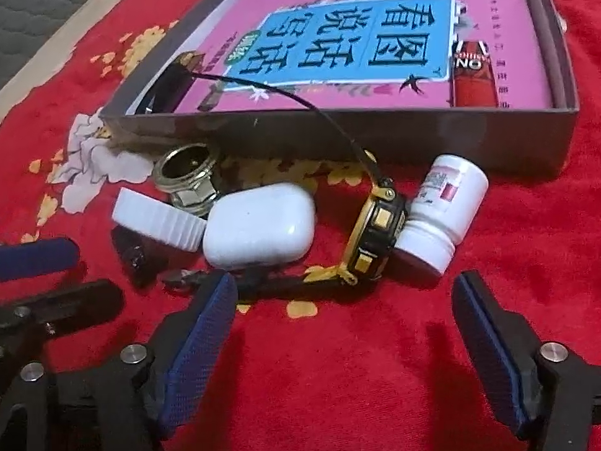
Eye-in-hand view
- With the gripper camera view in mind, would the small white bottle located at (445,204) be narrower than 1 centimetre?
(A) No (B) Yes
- (A)
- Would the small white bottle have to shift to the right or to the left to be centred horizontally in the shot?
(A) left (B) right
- (A)
